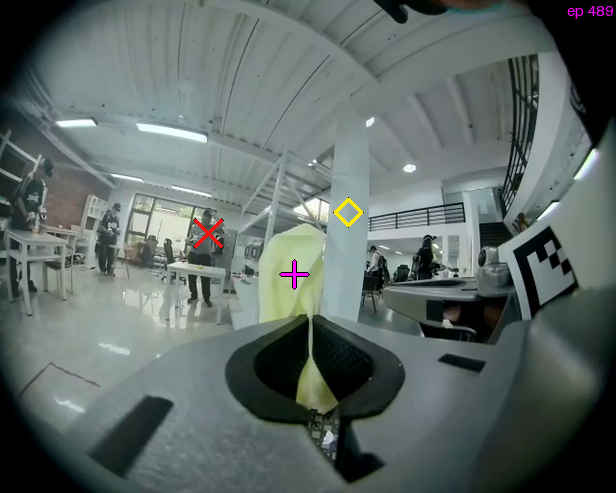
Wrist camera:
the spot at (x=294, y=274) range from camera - 11.8 centimetres
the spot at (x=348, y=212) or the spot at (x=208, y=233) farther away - the spot at (x=208, y=233)
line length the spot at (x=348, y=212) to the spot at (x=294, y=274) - 100.1 centimetres
